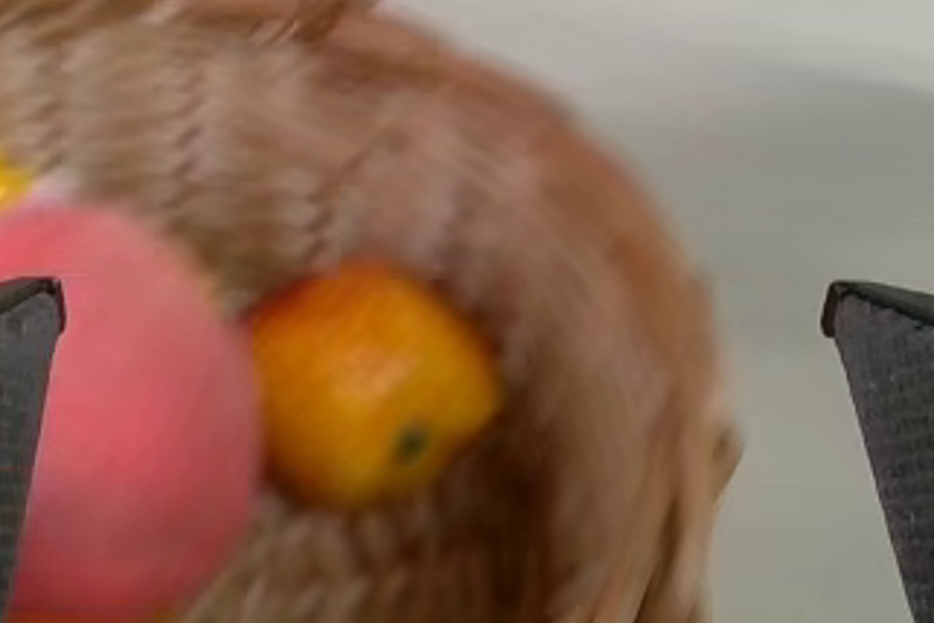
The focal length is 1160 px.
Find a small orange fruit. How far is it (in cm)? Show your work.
Location: (370, 382)
Endpoints: (362, 266), (394, 500)
Apparent size = sqrt((394 - 362)**2 + (500 - 266)**2) = 236 px
Real size ~ 4.8 cm
Distance = focal length * real size / apparent size = 1160 * 4.8 / 236 = 23.6 cm
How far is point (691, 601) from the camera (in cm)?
13.6
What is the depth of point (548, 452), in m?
0.225
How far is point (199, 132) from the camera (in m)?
0.258
